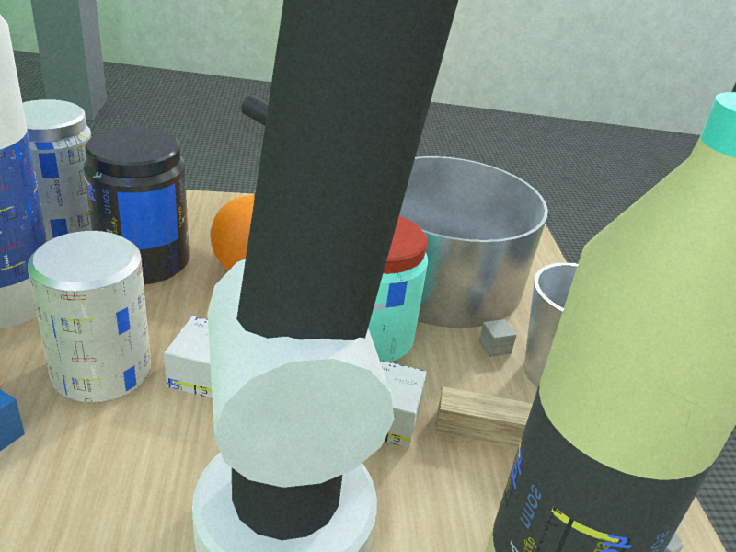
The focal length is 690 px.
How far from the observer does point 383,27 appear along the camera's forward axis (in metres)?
0.245

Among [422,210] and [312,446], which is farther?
[422,210]

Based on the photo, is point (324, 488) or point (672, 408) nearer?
point (672, 408)

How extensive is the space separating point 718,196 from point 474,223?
0.494 m

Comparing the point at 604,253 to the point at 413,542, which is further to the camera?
the point at 413,542

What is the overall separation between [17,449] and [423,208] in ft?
1.480

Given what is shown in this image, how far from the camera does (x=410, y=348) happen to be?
0.600 m

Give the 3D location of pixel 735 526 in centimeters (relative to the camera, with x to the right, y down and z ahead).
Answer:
(88.2, 60.1, 166.5)

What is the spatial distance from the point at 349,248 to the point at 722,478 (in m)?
1.834

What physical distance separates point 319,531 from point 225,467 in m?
0.075

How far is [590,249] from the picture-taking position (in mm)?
306

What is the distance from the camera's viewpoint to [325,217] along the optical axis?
284 millimetres

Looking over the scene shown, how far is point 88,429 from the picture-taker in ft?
1.633

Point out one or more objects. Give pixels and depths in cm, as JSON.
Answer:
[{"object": "block", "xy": [481, 418], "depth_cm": 51.3}, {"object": "can", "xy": [91, 315], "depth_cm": 47.1}, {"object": "pot", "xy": [466, 212], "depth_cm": 75.2}, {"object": "cube", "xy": [497, 338], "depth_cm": 60.0}]

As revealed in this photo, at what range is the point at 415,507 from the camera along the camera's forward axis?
47.1 cm

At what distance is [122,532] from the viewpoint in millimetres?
433

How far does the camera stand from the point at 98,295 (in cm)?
46.5

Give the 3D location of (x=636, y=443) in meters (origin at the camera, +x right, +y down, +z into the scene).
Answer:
(0.116, 0.072, 0.299)
